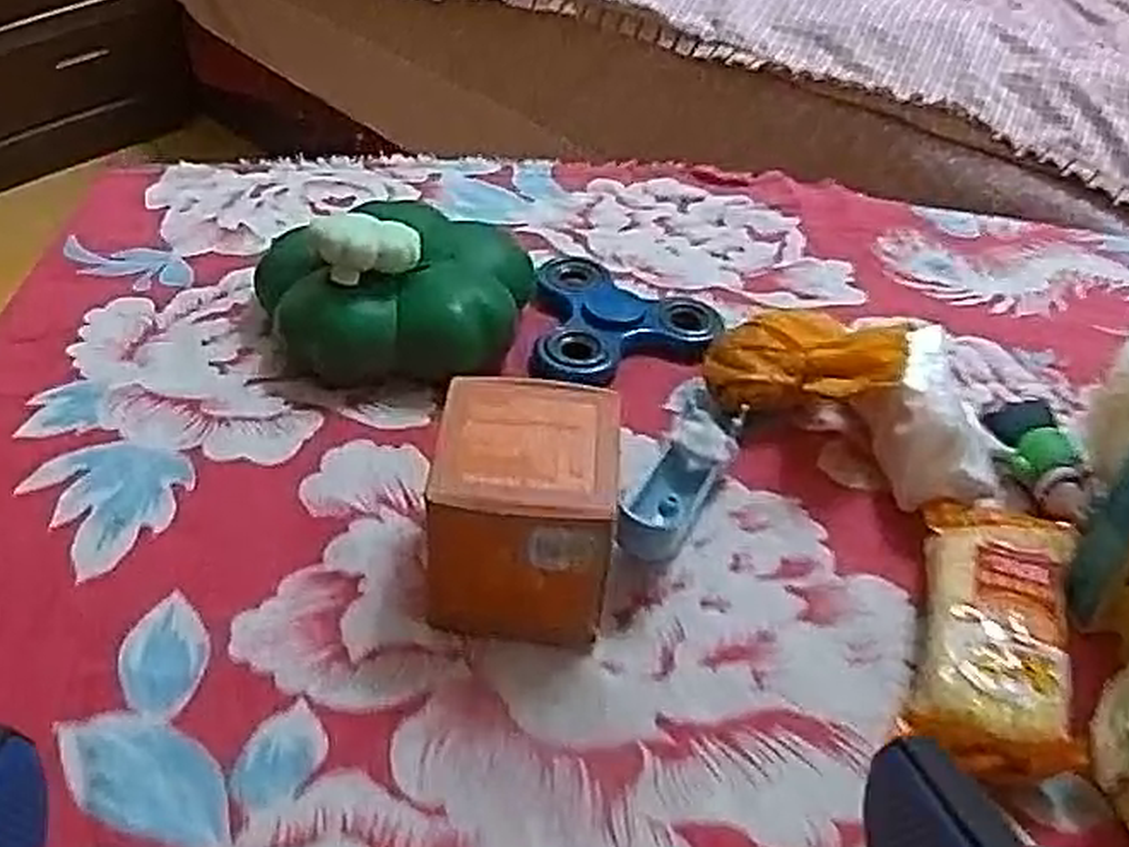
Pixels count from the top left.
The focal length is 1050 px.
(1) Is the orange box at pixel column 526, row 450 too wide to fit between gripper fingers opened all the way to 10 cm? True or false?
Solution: false
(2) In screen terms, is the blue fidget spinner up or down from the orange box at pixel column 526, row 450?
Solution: up
